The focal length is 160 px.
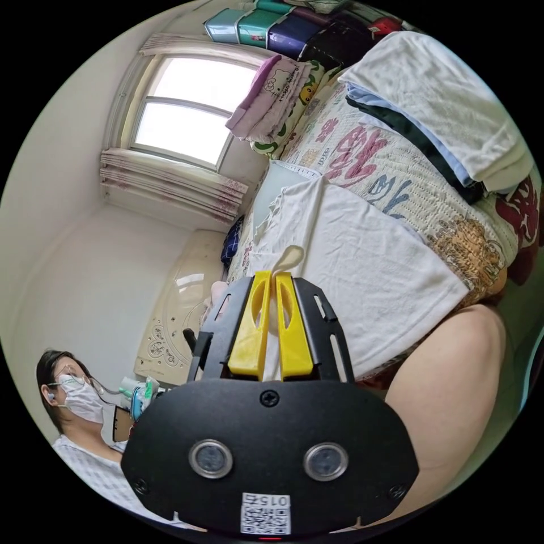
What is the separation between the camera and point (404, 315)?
149mm

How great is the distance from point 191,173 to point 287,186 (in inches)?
66.99

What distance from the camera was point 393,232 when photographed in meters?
0.188

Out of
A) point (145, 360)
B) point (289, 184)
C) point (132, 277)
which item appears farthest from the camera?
point (132, 277)

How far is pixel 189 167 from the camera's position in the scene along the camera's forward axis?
1668mm

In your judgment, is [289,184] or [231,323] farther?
[289,184]

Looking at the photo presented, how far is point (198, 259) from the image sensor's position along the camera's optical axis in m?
2.022

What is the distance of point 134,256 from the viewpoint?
5.403 ft

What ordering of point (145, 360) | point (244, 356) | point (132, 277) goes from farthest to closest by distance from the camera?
point (132, 277) > point (145, 360) > point (244, 356)

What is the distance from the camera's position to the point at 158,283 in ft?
5.352

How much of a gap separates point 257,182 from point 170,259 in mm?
1584

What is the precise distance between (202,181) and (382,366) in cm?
235.7

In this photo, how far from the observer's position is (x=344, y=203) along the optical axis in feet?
1.018

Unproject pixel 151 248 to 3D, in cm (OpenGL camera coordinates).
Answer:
(-167.3, 37.5, -185.1)

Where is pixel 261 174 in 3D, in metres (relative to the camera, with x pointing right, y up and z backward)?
(-0.126, 1.357, -1.905)

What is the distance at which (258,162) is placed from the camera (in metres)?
1.776

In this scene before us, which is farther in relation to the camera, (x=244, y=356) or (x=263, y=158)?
(x=263, y=158)

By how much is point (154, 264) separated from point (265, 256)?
1821 mm

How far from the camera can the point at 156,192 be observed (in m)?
1.820

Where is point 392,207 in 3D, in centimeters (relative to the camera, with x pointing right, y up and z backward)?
(21.0, 11.6, -21.4)

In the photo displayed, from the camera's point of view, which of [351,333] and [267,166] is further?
[267,166]

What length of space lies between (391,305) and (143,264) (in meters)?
2.333

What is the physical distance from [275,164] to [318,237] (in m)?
1.285
